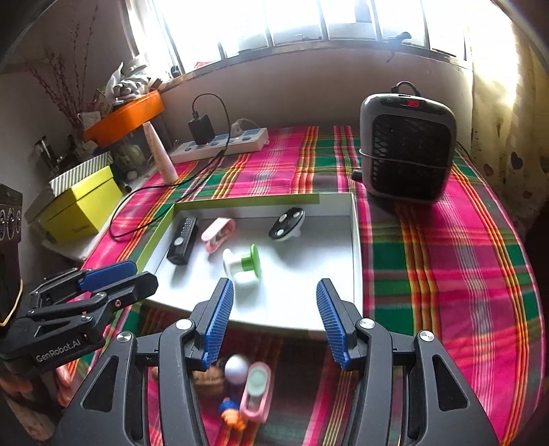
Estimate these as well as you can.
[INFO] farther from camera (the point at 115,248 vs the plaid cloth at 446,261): The point at 115,248.
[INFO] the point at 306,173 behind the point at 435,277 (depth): 0.158 m.
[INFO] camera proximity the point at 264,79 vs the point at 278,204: The point at 278,204.
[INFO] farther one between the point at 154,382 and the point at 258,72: The point at 258,72.
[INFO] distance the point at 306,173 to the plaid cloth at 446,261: 0.235 m.
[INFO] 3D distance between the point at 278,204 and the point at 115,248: 0.304 m.
